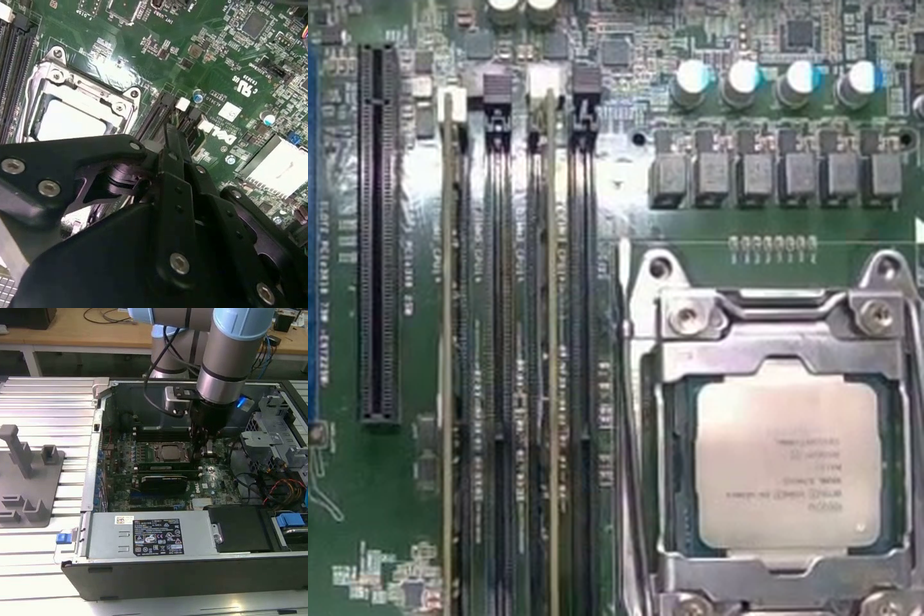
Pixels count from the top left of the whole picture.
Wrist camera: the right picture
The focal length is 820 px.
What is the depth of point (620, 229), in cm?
19.9
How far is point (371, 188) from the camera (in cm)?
19.6
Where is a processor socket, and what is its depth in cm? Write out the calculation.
Position in the image: (784, 464)
Opposite edges: (787, 362), (787, 555)
Size in the image = 555 - 362 = 193 px
True size ≈ 4.5 cm
Depth = focal length · true size / size in the image = 820 · 4.5 / 193 = 19.1 cm
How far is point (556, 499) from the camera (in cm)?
19.5
